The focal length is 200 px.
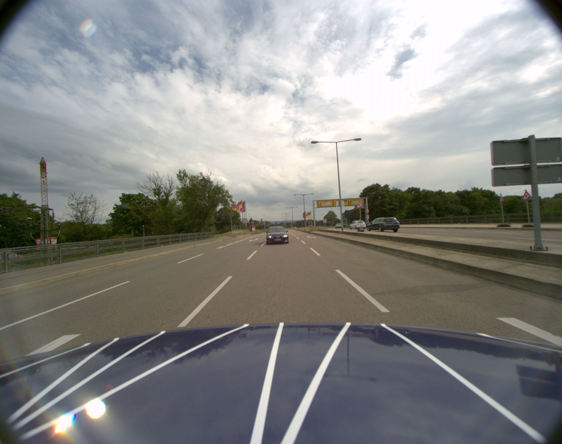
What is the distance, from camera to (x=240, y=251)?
13.3 m

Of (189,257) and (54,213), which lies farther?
(54,213)

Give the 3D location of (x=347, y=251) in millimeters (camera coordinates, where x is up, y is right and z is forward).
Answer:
(-1514, 3641, 11045)

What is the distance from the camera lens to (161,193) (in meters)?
29.4

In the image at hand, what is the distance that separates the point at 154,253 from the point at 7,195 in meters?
57.5

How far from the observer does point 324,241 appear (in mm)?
17891

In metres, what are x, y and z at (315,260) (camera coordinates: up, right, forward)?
(-1.60, 1.49, 8.84)

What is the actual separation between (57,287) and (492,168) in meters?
13.9

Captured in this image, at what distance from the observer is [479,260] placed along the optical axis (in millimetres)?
6028

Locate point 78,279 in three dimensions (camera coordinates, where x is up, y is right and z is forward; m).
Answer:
(-2.16, -8.00, 7.76)

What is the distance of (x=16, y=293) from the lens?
6.02 meters

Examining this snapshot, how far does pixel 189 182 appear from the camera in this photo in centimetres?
3051

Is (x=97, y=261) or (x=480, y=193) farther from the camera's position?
(x=480, y=193)

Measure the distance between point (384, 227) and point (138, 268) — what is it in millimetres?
19286

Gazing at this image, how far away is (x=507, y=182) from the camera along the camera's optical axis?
5.16 metres

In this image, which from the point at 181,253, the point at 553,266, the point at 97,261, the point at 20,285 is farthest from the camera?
the point at 181,253

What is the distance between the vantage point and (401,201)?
5892 centimetres

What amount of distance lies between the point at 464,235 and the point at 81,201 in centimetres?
7117

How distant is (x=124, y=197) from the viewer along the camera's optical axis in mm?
52289

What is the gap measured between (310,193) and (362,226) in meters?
26.1

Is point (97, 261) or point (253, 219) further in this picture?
point (253, 219)

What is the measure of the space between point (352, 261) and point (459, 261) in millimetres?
3339

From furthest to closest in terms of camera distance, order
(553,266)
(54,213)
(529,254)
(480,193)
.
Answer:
(480,193)
(54,213)
(529,254)
(553,266)
